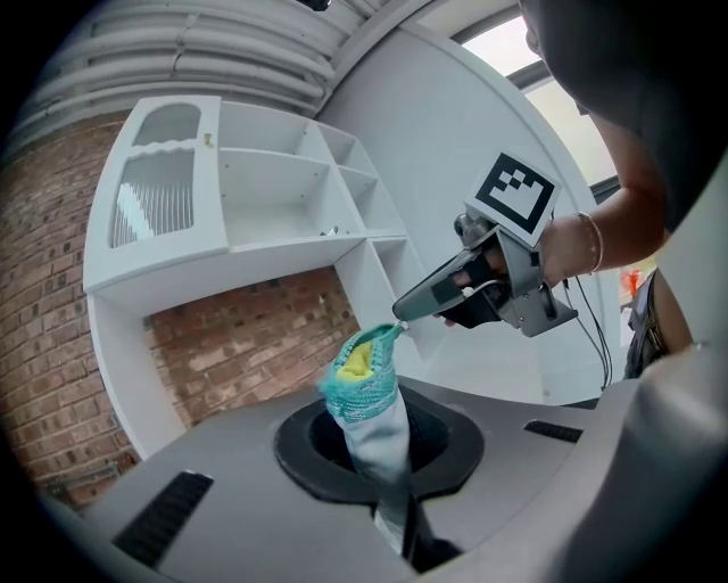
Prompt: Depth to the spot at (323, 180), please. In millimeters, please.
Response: The spot at (323, 180) has a depth from the camera of 602 mm.

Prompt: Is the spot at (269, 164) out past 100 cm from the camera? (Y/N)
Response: N.

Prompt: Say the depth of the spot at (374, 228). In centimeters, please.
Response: The spot at (374, 228) lies at roughly 85 cm from the camera.

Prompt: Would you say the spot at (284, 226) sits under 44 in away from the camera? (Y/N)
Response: Y.

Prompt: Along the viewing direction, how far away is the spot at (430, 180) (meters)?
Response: The camera sees the spot at (430, 180) at a depth of 0.76 m.

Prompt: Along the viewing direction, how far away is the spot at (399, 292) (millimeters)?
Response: The spot at (399, 292) sits 851 mm from the camera.

